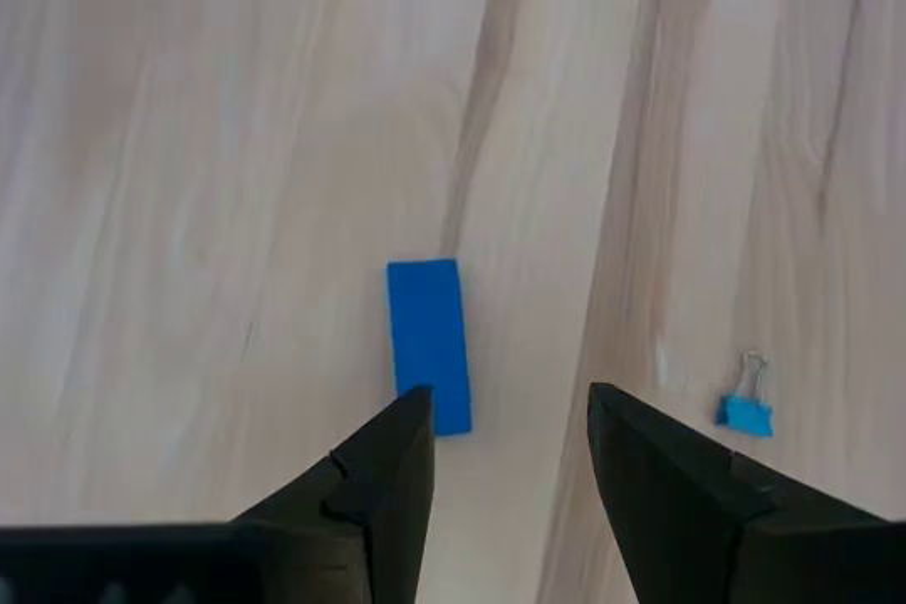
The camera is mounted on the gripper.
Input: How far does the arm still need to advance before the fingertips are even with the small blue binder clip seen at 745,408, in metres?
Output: Still 0.048 m.
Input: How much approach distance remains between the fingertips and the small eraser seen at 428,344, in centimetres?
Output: Around 4.4 cm forward.
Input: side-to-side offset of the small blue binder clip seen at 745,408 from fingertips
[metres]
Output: Best guess: 0.078 m right.
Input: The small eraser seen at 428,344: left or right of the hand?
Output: I'd say left.
